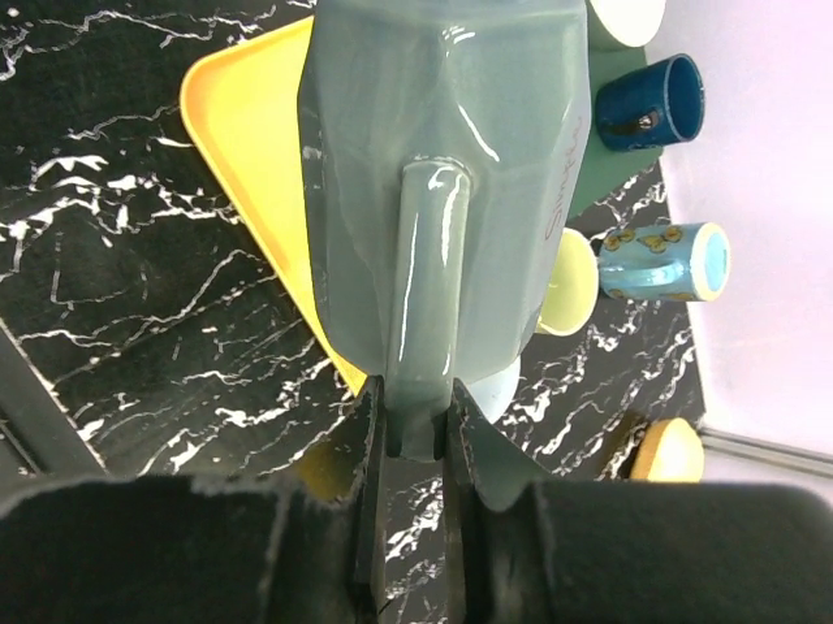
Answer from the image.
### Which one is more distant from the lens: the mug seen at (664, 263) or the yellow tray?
the mug

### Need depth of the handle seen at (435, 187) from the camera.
11 centimetres

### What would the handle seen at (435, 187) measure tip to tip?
7 centimetres

